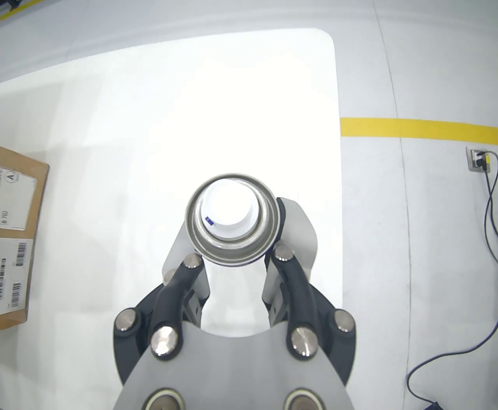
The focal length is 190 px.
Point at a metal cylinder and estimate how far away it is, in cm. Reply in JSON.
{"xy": [239, 251], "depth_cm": 8.8}
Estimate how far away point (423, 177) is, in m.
0.75
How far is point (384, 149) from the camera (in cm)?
79.1
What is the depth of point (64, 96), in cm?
27.5
